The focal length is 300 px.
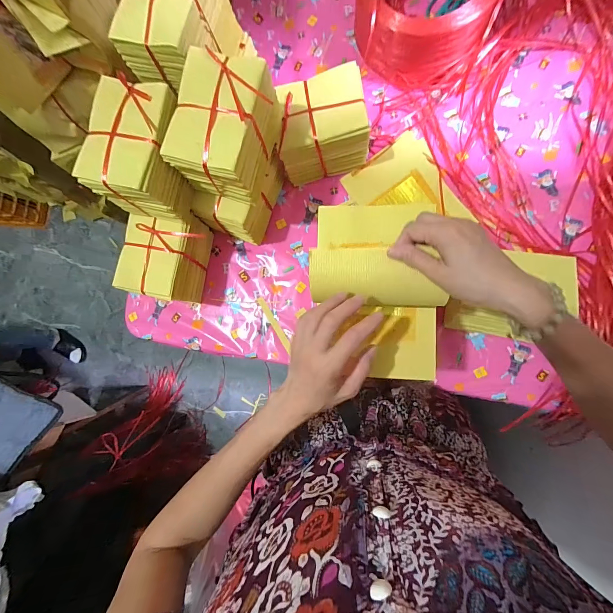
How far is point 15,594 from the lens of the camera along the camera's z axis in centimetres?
80.4

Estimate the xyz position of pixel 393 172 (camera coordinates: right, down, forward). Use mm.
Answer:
(179, -278, 630)

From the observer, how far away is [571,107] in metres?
0.59

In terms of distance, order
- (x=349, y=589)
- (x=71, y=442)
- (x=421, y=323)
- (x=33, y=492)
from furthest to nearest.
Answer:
(x=71, y=442)
(x=33, y=492)
(x=421, y=323)
(x=349, y=589)

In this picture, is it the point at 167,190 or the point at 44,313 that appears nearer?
the point at 167,190

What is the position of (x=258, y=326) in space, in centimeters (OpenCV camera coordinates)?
(-10.5, 4.3, 65.7)

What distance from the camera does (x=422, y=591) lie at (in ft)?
0.59

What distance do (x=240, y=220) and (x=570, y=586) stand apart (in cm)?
55.7

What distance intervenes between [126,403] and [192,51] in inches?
56.71

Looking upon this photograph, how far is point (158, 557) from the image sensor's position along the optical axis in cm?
31.1

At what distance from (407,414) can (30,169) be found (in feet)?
4.72

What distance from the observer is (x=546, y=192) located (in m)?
0.59

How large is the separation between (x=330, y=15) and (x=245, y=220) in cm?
52.8

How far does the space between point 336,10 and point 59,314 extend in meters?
1.69

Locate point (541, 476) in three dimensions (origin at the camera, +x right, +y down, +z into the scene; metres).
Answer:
(0.529, 0.384, 0.686)

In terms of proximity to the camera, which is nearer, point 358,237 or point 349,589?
point 349,589

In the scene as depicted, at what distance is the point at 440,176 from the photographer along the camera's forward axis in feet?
1.98

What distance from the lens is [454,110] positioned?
24.44 inches

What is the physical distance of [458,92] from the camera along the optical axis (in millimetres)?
603

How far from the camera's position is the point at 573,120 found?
591 mm

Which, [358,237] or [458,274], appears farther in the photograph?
[358,237]

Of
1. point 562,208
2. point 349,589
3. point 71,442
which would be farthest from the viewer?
point 71,442

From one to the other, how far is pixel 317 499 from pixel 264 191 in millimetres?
507
